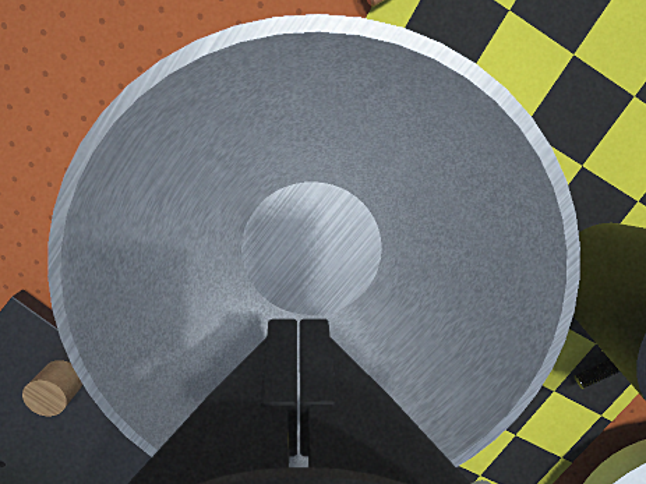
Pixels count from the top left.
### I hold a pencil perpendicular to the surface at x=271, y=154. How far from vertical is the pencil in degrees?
45 deg.

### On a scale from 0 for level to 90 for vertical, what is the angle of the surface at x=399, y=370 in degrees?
49 deg.

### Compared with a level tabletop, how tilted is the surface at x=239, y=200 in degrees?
44 deg.

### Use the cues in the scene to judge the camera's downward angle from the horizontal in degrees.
73 deg.

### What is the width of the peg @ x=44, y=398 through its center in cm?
2 cm.

